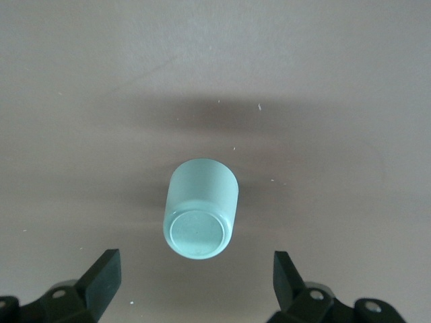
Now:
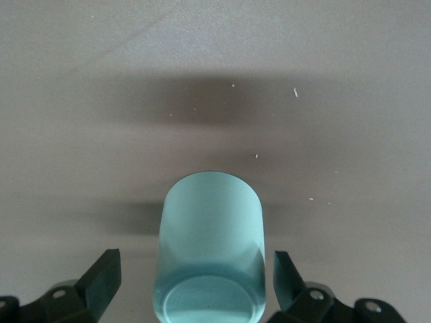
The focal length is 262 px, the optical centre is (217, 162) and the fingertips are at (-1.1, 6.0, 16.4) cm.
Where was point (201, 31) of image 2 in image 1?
[199, 67]
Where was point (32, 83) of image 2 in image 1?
[89, 96]
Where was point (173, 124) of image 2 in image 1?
[179, 126]
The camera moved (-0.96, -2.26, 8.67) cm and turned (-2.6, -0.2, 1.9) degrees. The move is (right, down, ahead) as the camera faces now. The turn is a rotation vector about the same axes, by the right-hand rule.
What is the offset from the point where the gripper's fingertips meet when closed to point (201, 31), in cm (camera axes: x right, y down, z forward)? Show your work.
Match in image 1: (199, 67)
Lens distortion: small
With the camera's turn undone = (199, 67) rotated by (2.6, 0.2, -1.9) degrees = (196, 54)
Disparity in y = 54 − 31 = 23 px
Pixels from centre = 54 − 162 = -108 px
Depth = (focal length × move down − pixels from centre × move ahead) ÷ disparity = (262 × (-2.26) − (-108) × 8.67) ÷ 23 = (-592.12 − (-936.36)) ÷ 23 = 344.24 ÷ 23 = 15.0 cm
Right of the camera = (x − centre x) × depth ÷ focal length = (201 − 217) × 15.0 ÷ 262 = -0.9 cm
Down from the camera = (y − centre y) × depth ÷ focal length = (31 − 162) × 15.0 ÷ 262 = -7.5 cm
Offset = (right, down, depth) − fingertips = (-0.9, -7.5, 15.0) − (-1.1, 6.0, 16.4) = (0.2, -13.5, -1.4) cm
If I closed now, would that point be between the fingertips? no
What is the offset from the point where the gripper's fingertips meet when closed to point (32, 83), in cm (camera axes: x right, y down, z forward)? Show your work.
Match in image 1: (89, 96)
Lens distortion: small
With the camera's turn undone = (89, 96) rotated by (2.6, 0.2, -1.9) degrees = (86, 88)
Disparity in x = 86 − 32 = 54 px
Pixels from centre = 86 − 217 = -131 px
Depth = (focal length × move right − pixels from centre × move ahead) ÷ disparity = (262 × (-0.96) − (-131) × 8.67) ÷ 54 = (-251.52 − (-1135.77)) ÷ 54 = 884.25 ÷ 54 = 16.4 cm
Right of the camera ≈ -11.7 cm
Down from the camera ≈ -5.1 cm
Offset = (right, down, depth) − fingertips = (-11.7, -5.1, 16.4) − (-1.1, 6.0, 16.4) = (-10.6, -11.1, 0.0) cm
If I closed now, would that point be between the fingertips? no
